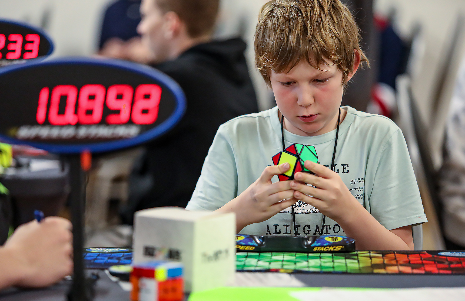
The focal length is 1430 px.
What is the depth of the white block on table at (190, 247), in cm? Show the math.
Edges: (133, 247), (235, 247)
Physical size ≈ 15.7 cm
Apparent size = 235 - 133 = 102 px
Distance = focal length · physical size / apparent size = 1430 · 15.7 / 102 = 220.1 cm
